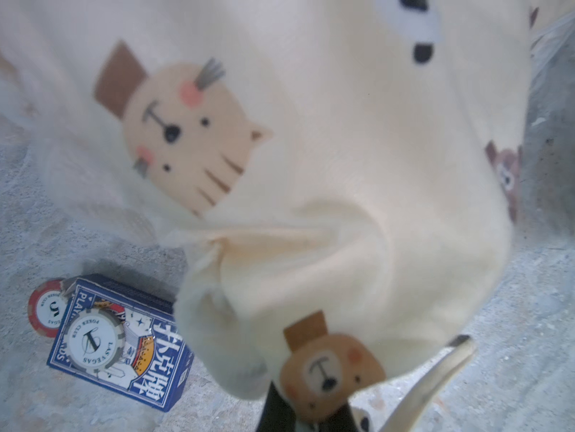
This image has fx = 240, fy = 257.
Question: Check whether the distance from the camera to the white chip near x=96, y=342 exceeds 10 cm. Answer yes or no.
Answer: Yes.

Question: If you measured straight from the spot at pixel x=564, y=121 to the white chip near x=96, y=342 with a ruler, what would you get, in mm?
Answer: It comes to 377 mm.

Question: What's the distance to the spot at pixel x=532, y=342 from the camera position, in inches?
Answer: Its depth is about 6.7 in.

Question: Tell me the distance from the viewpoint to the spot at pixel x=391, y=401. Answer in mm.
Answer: Close to 179 mm.

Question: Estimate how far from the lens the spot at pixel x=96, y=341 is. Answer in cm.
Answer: 17.0 cm, roughly.

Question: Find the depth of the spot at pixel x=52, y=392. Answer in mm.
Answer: Roughly 194 mm from the viewpoint.

